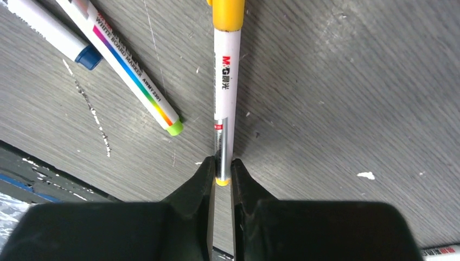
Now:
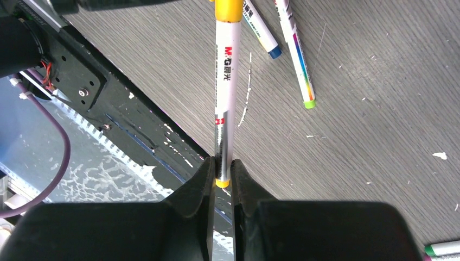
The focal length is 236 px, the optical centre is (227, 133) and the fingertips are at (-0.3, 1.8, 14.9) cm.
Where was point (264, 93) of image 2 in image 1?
[116, 116]
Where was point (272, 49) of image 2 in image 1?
[78, 53]
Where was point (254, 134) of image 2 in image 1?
[132, 164]
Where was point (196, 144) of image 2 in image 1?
[74, 177]
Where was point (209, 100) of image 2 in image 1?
[54, 128]
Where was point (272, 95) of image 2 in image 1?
[127, 118]
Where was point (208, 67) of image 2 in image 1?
[21, 85]
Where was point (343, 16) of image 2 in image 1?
out of view
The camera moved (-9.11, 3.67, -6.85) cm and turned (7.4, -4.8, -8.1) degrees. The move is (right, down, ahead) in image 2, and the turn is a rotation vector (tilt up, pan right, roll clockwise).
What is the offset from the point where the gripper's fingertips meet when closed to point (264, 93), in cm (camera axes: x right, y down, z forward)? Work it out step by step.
Match in image 1: (116, 116)
Lens distortion: small
Corrected for the turn = (116, 116) rotated by (-7.4, 4.8, 8.1) degrees = (141, 133)
Parallax in x = 141 − 264 = -123 px
Pixels from centre = 141 − 227 = -86 px
Depth = (focal length × move right − pixels from centre × move ahead) / parallax = (236 × (-9.11) − (-86) × (-6.85)) / (-123) = (-2149.96 − 589.1) / (-123) = -2739.06 / (-123) = 22.3 cm
Right of the camera = (x − centre x) × depth / focal length = (264 − 227) × 22.3 / 236 = 3.5 cm
Down from the camera = (y − centre y) × depth / focal length = (93 − 133) × 22.3 / 236 = -3.8 cm
From the fingertips = (right, down, depth) − fingertips = (3.5, -3.8, 22.3) − (-0.3, 1.8, 14.9) = (3.8, -5.6, 7.4) cm
Between the fingers? no
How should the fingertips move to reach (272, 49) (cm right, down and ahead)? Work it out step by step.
Match in image 1: (78, 53)
Lens distortion: small
Corrected for the turn = (78, 53) rotated by (-7.4, 4.8, 8.1) degrees = (119, 71)
Parallax in x = 119 − 272 = -153 px
Pixels from centre = 119 − 227 = -108 px
Depth = (focal length × move right − pixels from centre × move ahead) / parallax = (236 × (-9.11) − (-108) × (-6.85)) / (-153) = (-2149.96 − 739.8) / (-153) = -2889.76 / (-153) = 18.9 cm
Right of the camera = (x − centre x) × depth / focal length = (272 − 227) × 18.9 / 236 = 3.6 cm
Down from the camera = (y − centre y) × depth / focal length = (49 − 133) × 18.9 / 236 = -6.7 cm
From the fingertips = (right, down, depth) − fingertips = (3.6, -6.7, 18.9) − (-0.3, 1.8, 14.9) = (3.9, -8.5, 4.0) cm
Between the fingers? no
